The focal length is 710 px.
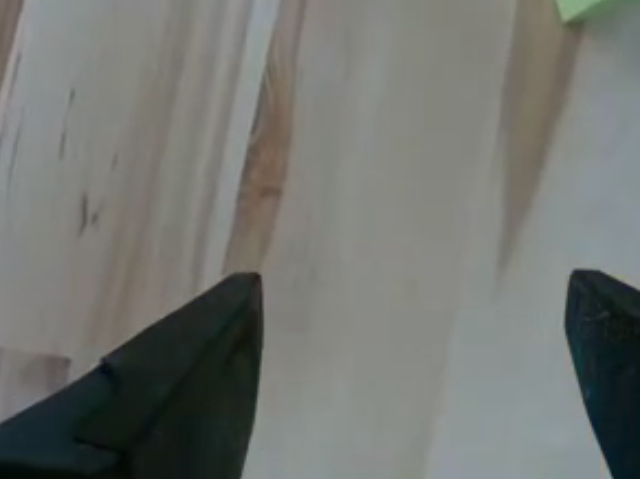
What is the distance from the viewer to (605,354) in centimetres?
9.3

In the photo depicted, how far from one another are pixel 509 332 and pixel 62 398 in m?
0.24

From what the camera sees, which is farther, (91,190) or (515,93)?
(515,93)

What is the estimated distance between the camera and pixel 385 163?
27.5 centimetres

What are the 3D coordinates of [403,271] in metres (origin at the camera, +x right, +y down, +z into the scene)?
(0.033, 0.012, 0.276)

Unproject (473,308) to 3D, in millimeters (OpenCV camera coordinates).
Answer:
(61, 27, 280)

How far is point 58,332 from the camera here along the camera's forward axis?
256 millimetres

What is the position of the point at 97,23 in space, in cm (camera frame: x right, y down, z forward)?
(-8.1, -7.9, 25.9)

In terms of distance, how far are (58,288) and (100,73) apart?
0.08m

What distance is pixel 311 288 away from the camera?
0.27 metres

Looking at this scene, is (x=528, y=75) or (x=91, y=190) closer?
(x=91, y=190)

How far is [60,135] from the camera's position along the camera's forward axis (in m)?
0.26

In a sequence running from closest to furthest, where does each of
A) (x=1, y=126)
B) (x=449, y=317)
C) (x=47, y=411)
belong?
(x=47, y=411)
(x=1, y=126)
(x=449, y=317)

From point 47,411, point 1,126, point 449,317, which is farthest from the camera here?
point 449,317

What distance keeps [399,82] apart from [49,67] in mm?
130

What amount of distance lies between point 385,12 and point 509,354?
0.473 ft

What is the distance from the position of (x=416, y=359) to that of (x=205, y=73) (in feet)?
0.44

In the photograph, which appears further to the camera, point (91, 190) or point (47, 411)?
point (91, 190)

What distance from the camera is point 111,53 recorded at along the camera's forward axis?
0.852ft

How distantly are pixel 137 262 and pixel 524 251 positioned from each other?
0.489 feet

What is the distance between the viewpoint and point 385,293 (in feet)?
0.90

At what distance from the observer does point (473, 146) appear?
0.28 metres

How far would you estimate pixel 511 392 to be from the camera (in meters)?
0.28
